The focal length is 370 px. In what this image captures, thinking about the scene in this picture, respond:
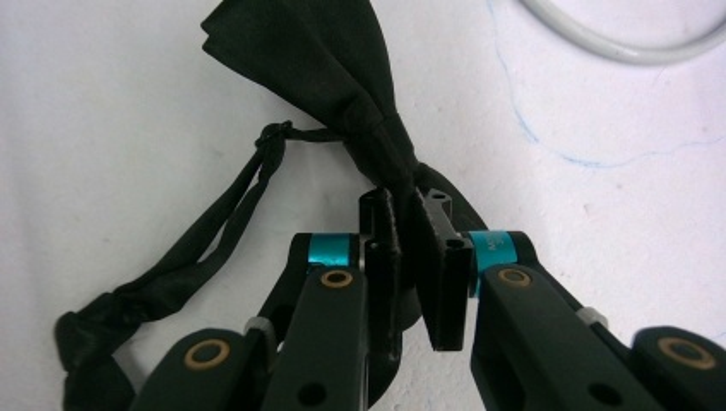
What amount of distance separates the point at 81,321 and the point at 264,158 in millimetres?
64

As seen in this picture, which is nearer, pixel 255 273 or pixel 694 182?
pixel 255 273

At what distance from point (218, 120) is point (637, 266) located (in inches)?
6.06

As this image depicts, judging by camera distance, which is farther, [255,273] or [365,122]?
[255,273]

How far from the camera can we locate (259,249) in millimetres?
111

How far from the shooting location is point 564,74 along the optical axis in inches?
5.27

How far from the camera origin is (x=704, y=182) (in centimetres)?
14.3

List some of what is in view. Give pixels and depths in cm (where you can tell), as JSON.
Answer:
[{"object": "black bow tie", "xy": [343, 95]}, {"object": "thin black strap", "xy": [206, 232], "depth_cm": 10.5}]

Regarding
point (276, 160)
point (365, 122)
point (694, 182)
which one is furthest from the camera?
point (694, 182)

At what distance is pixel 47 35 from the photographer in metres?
0.10

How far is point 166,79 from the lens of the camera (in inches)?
4.26

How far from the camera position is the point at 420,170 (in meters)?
0.10

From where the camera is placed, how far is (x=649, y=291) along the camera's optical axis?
0.447 ft

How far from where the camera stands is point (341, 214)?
0.381ft

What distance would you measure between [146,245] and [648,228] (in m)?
0.17

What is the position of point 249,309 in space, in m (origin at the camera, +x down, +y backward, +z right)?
(0.031, -0.109, -0.034)

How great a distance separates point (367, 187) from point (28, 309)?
3.85 inches

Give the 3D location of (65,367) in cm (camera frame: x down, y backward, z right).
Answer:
(4.3, -9.7, -7.8)
